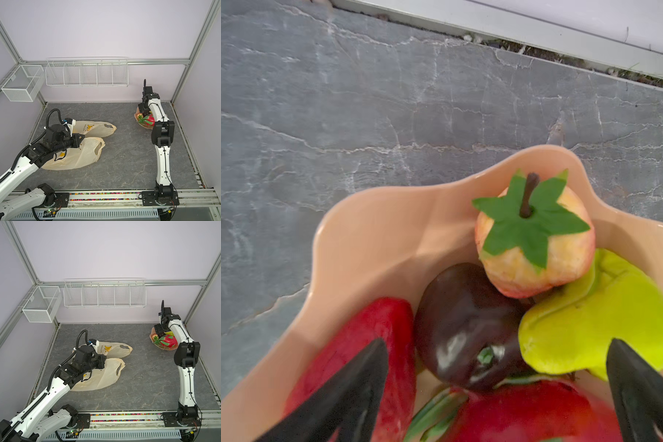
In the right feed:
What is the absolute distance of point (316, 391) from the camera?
3.05 inches

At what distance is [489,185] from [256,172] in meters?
0.15

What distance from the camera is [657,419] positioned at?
5.7 cm

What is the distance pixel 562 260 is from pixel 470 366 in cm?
6.6

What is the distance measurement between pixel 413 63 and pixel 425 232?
0.379 ft

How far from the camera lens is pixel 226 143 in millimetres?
180

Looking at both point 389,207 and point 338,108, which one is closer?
point 389,207

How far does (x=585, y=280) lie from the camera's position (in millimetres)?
118

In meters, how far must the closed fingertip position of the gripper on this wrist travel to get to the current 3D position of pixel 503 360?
0.04

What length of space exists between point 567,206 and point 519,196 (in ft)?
0.07

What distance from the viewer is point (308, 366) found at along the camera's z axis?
0.13 meters

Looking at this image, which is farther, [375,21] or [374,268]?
[375,21]

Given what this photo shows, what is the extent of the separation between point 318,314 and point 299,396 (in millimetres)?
30

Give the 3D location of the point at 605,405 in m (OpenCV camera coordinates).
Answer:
(0.091, 0.097, 0.125)

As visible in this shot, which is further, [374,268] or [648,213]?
[648,213]

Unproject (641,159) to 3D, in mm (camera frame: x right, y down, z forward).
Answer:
(170, -50, 180)

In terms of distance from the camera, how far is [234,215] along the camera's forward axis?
182 mm

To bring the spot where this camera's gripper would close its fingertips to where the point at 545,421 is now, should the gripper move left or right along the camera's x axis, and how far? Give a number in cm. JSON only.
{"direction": "right", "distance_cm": 2.8}

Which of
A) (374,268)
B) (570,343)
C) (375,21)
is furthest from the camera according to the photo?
(375,21)

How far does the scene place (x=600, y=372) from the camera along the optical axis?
11.5 centimetres

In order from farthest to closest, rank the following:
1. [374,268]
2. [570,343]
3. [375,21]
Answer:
[375,21] > [374,268] > [570,343]

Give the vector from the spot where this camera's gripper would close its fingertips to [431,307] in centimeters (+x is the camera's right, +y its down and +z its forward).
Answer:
(-2.4, -0.7, 3.6)

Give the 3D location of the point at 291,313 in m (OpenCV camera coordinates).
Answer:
(-0.092, 0.055, 0.184)

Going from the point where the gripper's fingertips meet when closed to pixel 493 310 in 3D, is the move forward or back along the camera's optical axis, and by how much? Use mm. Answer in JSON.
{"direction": "forward", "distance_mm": 26}

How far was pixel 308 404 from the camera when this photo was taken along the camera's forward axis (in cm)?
7.3

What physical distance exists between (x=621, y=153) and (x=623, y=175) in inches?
0.67

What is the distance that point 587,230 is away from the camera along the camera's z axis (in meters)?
0.09
